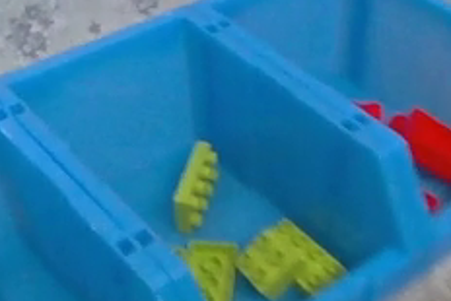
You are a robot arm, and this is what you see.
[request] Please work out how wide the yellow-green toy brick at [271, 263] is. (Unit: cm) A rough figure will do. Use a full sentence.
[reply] A grasp on the yellow-green toy brick at [271, 263] requires a jaw opening of about 4cm.
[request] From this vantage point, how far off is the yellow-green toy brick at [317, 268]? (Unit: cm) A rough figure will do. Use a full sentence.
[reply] The depth at the yellow-green toy brick at [317, 268] is 50cm.
